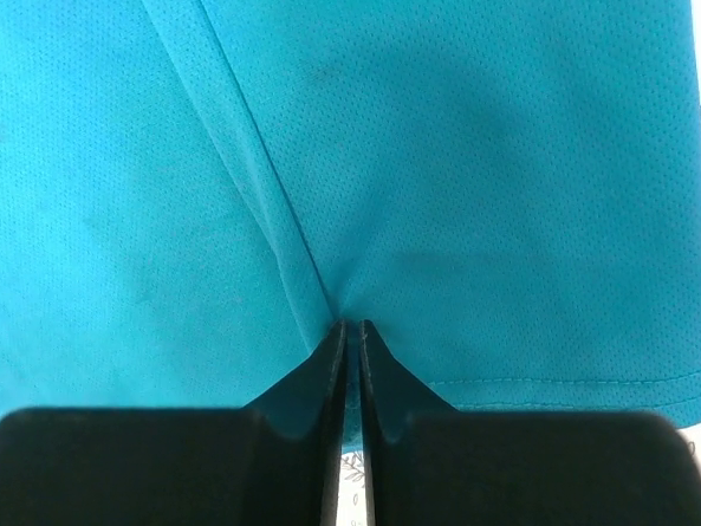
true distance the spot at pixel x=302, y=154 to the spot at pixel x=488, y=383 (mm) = 90
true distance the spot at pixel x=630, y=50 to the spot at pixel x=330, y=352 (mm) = 97
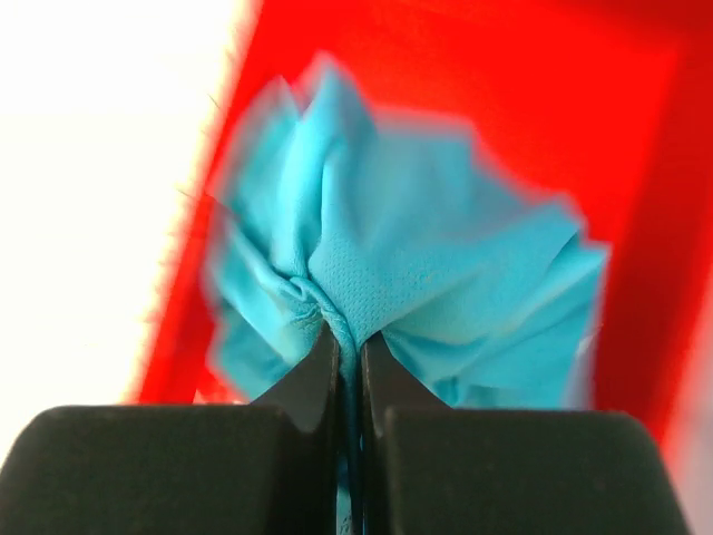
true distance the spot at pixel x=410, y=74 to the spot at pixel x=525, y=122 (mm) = 94
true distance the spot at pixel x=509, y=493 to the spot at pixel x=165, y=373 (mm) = 254
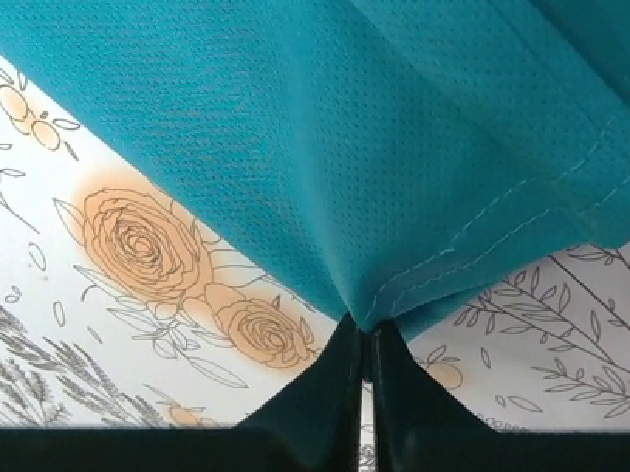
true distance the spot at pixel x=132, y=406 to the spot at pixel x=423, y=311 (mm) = 139
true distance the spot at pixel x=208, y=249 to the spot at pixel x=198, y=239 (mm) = 4
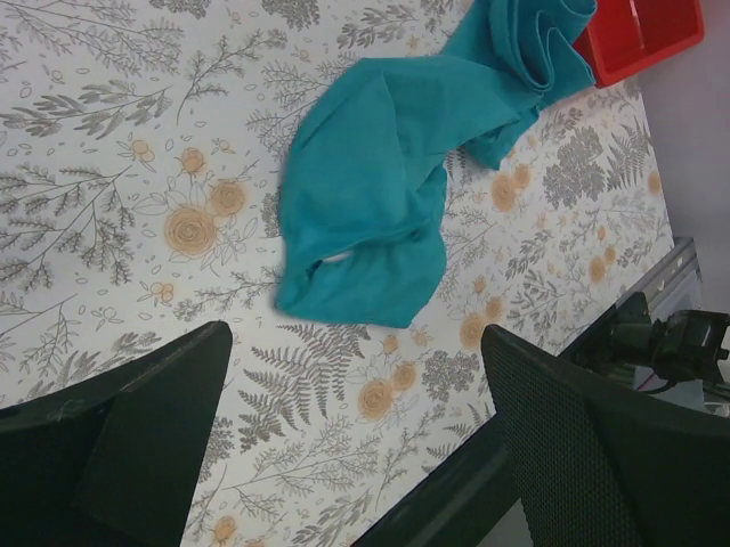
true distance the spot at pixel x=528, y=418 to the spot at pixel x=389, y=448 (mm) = 377
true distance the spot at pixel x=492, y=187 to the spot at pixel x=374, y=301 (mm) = 217
